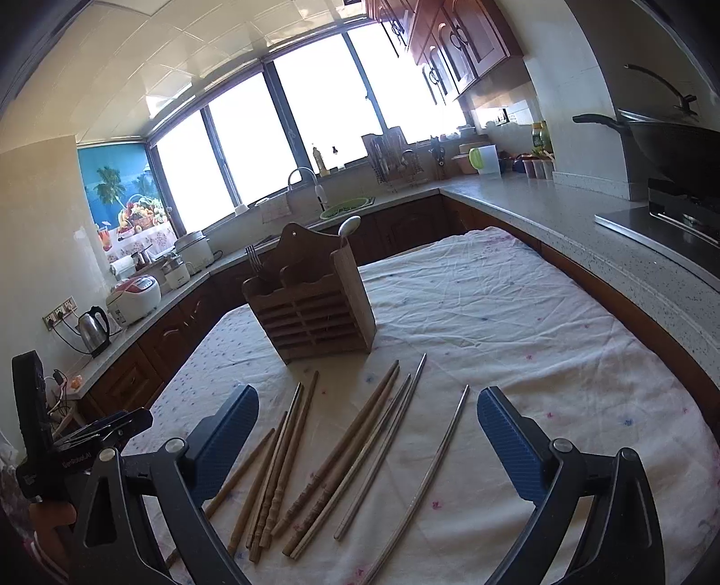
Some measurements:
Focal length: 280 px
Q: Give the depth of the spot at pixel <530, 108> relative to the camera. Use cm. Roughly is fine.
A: 88 centimetres, roughly.
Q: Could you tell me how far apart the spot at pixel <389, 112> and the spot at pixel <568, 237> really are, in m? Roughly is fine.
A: It's about 1.91 metres.
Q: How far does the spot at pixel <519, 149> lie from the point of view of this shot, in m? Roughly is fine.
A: The spot at pixel <519, 149> sits about 1.18 metres away.
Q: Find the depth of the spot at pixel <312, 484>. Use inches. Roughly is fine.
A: Maybe 8 inches.
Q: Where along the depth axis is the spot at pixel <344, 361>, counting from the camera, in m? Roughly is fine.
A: Roughly 0.37 metres.
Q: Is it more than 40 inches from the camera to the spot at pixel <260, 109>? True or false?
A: True
